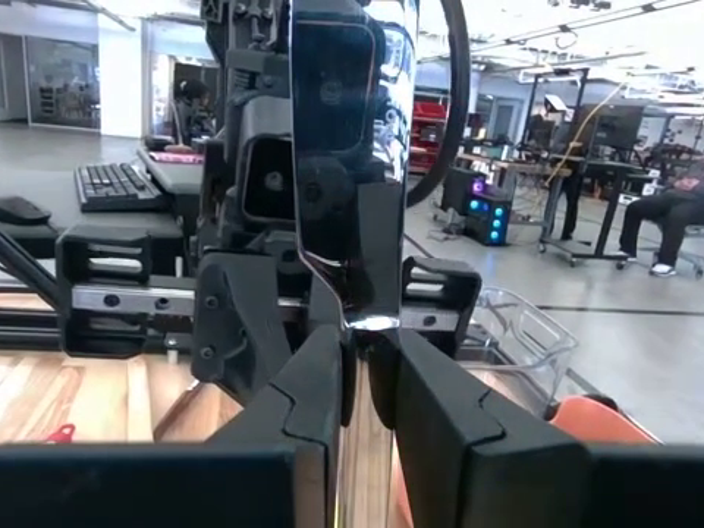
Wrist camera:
As far as I can tell, point (512, 192) is 5.03 m from the camera.
Between point (512, 192) and point (97, 99), the distance is 4.44 m.
From the lens, point (578, 365) is about 2.67 m away.
The camera is separated from point (431, 273) by 0.22 m.
Measured from the camera, point (97, 99) is 4.83 m away.
From the viewpoint of this photo, point (426, 241) is 4.77 m away.
Point (481, 225) appears at a camera distance of 5.07 m.
The estimated depth of point (537, 134) from the camera is 5.16 m.
